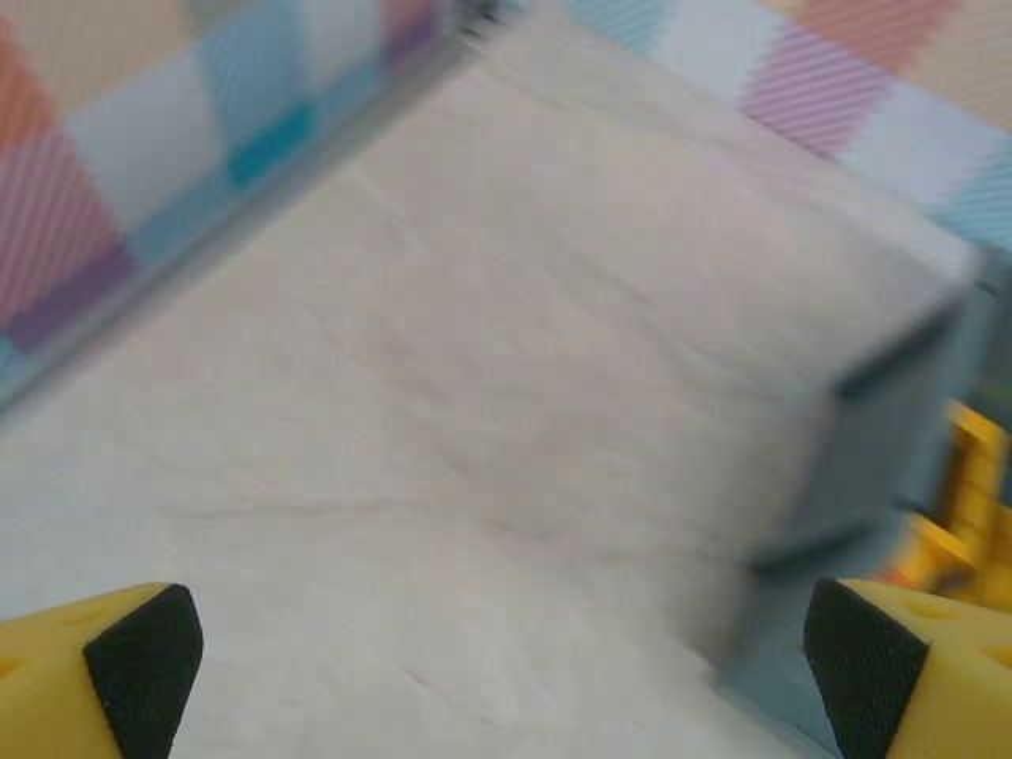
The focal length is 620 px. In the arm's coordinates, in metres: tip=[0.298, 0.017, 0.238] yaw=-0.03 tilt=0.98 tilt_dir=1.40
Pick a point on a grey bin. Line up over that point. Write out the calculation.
Grey bin: at (879, 467)
Going straight down, the gripper lands at: (404, 693)
Offset right in the image ~ 0.205 m
Offset up in the image ~ 0.089 m
Image right, in the arm's axes = (cos(yaw), sin(yaw)) = (cos(-0.03), sin(-0.03)) = (1.000, -0.030)
Image up, in the arm's axes = (-sin(yaw), cos(yaw)) = (0.030, 1.000)
Move = offset right * image right + offset up * image up = 0.205 * (1.000, -0.030) + 0.089 * (0.030, 1.000) = (0.208, 0.083) m
Goal = tip + move = (0.298, 0.017) + (0.208, 0.083) = (0.506, 0.100) m
Distance to move = sqrt(0.208**2 + 0.083**2) = 0.224 m
Already lined up (within 0.02 m)? 0.224 >= 0.02, so no
